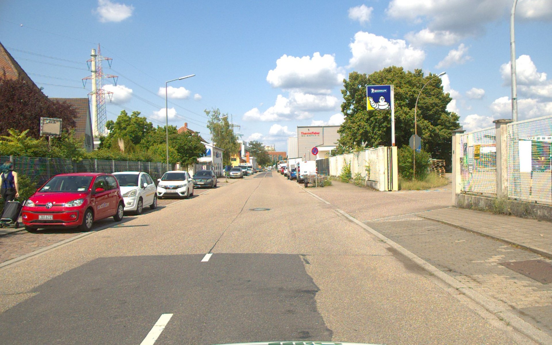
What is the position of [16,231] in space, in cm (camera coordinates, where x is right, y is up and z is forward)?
(-694, -154, 1220)

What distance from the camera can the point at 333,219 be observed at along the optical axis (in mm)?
13878

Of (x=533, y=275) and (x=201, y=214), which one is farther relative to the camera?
(x=201, y=214)

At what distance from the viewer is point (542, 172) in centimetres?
1102

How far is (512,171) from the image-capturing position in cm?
1255

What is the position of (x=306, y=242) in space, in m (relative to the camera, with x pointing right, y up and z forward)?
(0.56, -1.46, 9.78)

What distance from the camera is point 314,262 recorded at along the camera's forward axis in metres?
7.69

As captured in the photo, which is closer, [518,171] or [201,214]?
[518,171]

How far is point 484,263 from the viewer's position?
24.2 feet

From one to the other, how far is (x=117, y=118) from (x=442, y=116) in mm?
39578

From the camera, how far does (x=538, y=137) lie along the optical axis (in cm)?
1114

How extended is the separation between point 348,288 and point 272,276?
1269 mm

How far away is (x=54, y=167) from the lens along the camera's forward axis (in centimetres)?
1937

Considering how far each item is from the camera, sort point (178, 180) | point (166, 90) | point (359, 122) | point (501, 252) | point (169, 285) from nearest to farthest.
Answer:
point (169, 285) → point (501, 252) → point (178, 180) → point (166, 90) → point (359, 122)

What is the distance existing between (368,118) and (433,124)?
7.50 m

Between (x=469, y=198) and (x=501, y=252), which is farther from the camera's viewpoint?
(x=469, y=198)

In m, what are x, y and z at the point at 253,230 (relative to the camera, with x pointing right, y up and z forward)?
(-0.67, -1.44, 11.55)

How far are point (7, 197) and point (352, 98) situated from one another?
48.7 m

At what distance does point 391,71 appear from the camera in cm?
5969

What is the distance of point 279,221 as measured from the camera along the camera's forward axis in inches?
532

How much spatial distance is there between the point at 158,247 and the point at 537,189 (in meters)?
8.96

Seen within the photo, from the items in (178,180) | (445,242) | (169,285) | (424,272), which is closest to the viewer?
(169,285)

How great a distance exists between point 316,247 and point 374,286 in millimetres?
2860
